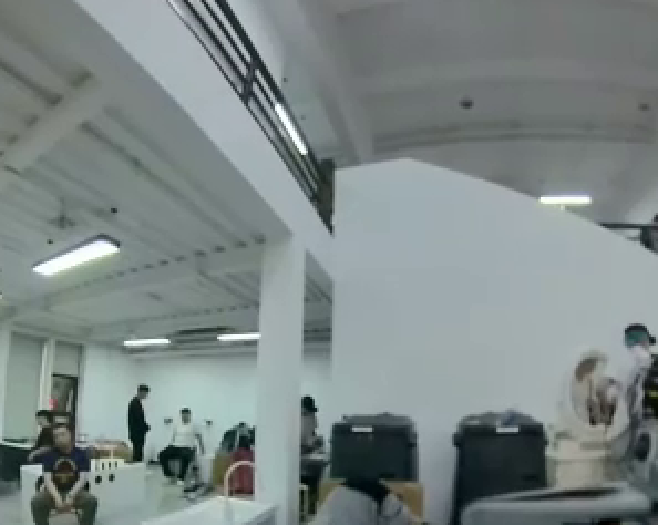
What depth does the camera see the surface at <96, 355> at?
16 feet.
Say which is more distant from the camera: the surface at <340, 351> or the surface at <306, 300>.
The surface at <306, 300>.
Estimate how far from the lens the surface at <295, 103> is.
19 feet.
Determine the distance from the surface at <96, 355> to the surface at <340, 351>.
15 feet.
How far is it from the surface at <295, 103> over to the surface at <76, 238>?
14 feet.
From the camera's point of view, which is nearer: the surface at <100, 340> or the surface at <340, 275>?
The surface at <340, 275>.
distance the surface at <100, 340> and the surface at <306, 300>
12 feet.
